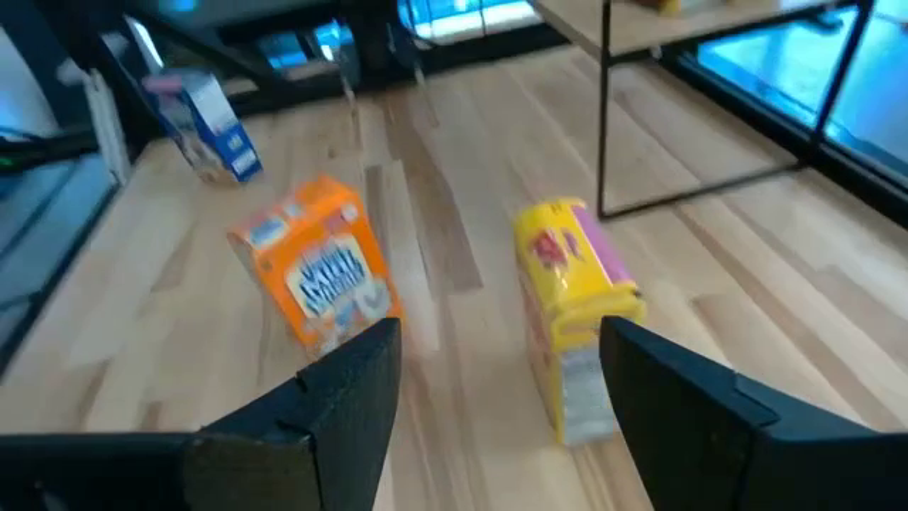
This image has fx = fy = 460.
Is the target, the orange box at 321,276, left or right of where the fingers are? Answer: left
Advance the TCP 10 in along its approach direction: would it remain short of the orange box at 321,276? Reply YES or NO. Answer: NO
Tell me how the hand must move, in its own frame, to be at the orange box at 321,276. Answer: 3.9 in to the left, then 2.2 in down, then 6.5 in forward
